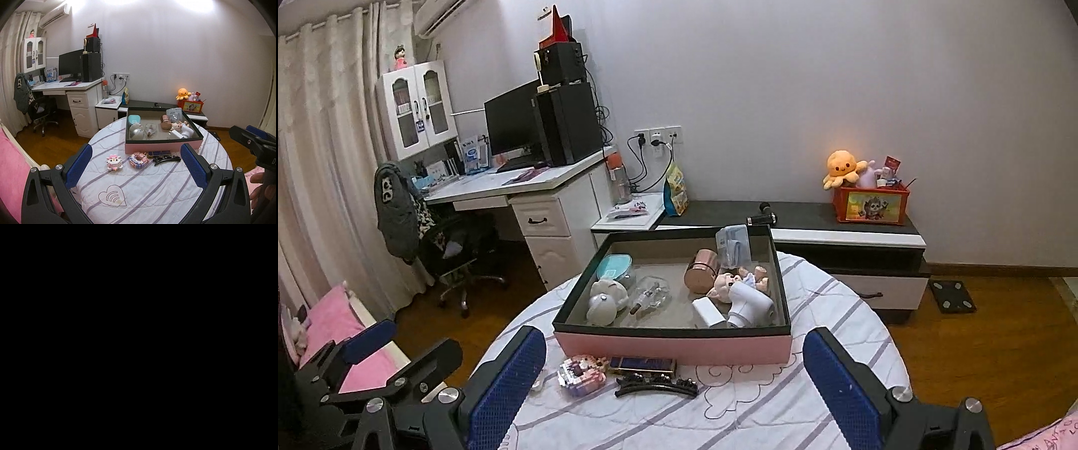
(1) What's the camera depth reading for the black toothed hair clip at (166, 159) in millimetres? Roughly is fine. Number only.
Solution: 306
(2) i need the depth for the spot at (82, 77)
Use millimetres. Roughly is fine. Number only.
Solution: 1170
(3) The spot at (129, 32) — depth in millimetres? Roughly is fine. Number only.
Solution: 1146
